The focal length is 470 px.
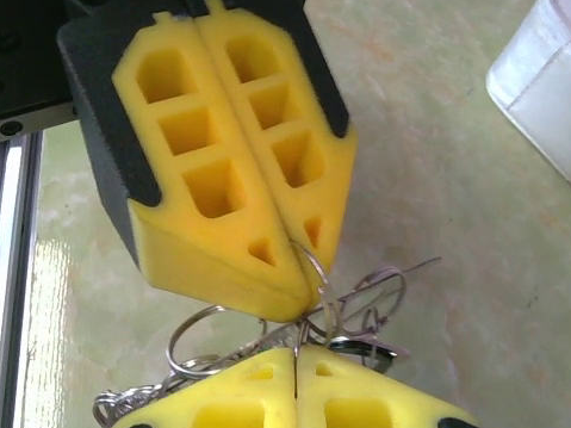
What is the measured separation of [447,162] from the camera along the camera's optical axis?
376 mm

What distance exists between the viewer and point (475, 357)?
31.0 cm

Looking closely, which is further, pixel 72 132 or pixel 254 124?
pixel 72 132

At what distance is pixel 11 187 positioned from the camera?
317mm

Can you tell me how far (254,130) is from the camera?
0.305 feet

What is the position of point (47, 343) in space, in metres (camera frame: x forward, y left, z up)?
(0.277, 0.141, -0.077)

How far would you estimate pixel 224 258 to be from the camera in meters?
0.087

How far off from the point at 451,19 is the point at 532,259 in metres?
0.253

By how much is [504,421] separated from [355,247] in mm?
142

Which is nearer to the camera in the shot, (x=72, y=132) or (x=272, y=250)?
(x=272, y=250)

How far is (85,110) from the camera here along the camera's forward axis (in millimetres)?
88

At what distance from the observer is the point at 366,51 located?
41.8 cm

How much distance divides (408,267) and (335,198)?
0.249 metres

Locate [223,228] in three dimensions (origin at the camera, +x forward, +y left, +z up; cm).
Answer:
(8.7, 1.2, -0.3)

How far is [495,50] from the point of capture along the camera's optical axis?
44.3 cm

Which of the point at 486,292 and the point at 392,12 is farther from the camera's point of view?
the point at 392,12

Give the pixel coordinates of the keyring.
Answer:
(134, 403)
